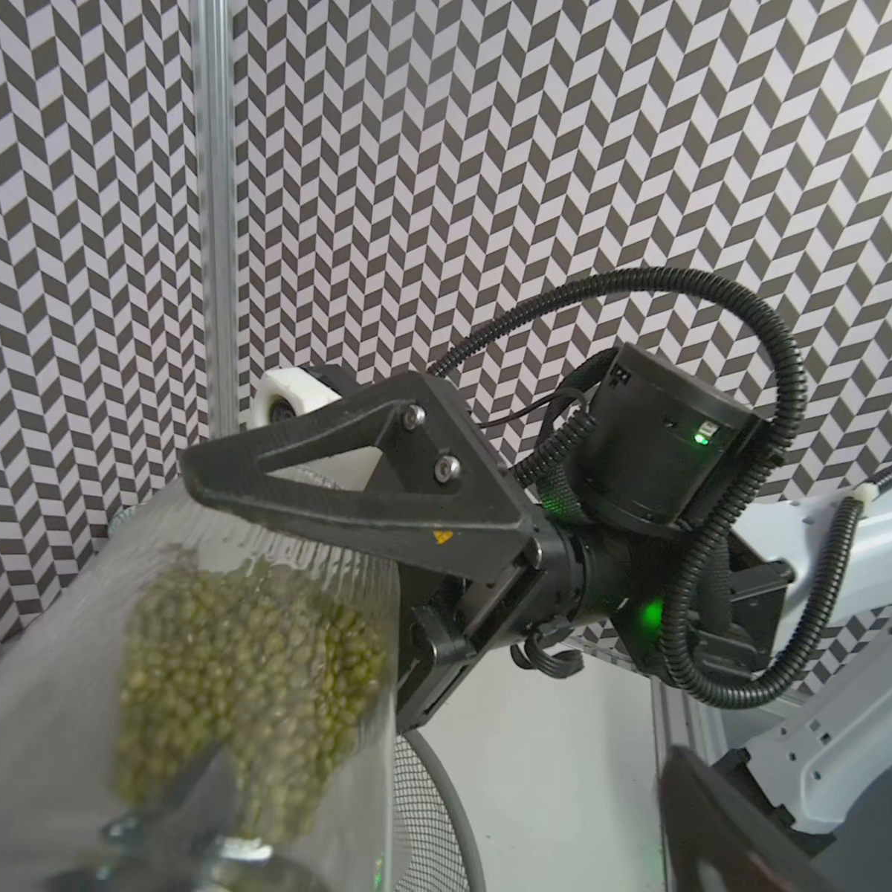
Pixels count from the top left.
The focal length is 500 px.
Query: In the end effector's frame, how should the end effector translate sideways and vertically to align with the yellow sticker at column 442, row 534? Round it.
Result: Right 0.01 meters, then up 0.02 meters.
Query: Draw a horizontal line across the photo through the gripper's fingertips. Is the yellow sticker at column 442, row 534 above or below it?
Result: Above.
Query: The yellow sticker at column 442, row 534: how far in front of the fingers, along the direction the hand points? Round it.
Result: 0.04 meters.
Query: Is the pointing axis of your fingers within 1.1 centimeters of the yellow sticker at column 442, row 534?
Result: No.
